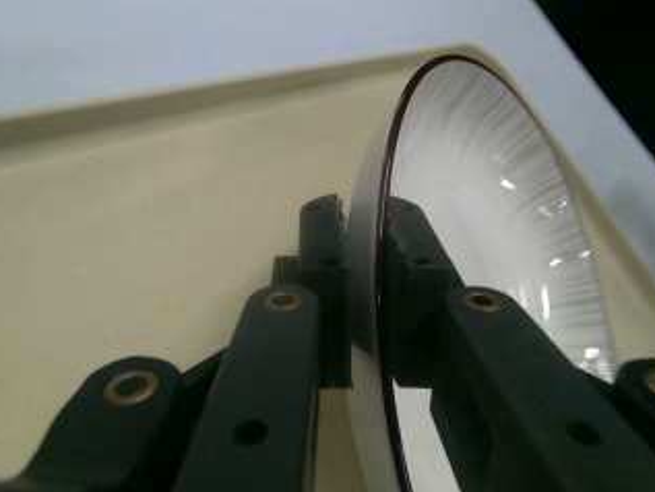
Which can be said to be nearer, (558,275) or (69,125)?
(69,125)

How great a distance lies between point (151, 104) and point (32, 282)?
6.9cm

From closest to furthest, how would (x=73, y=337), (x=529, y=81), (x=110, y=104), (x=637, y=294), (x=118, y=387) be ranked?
(x=118, y=387)
(x=73, y=337)
(x=110, y=104)
(x=637, y=294)
(x=529, y=81)

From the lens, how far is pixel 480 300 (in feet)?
0.262

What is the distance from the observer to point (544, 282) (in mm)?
204

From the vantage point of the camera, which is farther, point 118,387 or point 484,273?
point 484,273

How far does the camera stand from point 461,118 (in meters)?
0.187

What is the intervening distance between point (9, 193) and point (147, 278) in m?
0.044

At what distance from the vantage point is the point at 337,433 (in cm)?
14.7

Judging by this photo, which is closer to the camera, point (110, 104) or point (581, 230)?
point (110, 104)

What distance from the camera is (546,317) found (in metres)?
0.201

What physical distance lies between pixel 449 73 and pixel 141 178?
11.8cm

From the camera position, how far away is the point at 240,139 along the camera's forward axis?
175 millimetres

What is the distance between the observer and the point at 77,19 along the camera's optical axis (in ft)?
0.535

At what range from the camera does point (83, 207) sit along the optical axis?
132 mm

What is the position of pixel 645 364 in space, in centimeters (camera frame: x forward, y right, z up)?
(6.5, 4.6, -1.7)

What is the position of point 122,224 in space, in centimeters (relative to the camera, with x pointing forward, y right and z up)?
(13.7, -6.3, 0.7)

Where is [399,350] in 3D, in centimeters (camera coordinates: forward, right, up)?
(8.7, 1.4, -2.0)

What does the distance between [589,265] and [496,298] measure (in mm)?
153

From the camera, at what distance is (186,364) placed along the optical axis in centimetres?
13.0

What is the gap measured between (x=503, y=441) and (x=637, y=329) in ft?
0.906

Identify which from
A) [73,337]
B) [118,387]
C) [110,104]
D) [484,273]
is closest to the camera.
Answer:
[118,387]

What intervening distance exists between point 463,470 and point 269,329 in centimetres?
3.9
